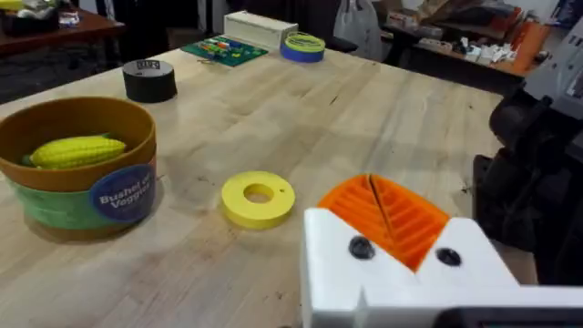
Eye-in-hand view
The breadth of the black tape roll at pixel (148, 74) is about 8.1 cm.
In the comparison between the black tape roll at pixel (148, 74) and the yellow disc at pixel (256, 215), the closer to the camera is the yellow disc.
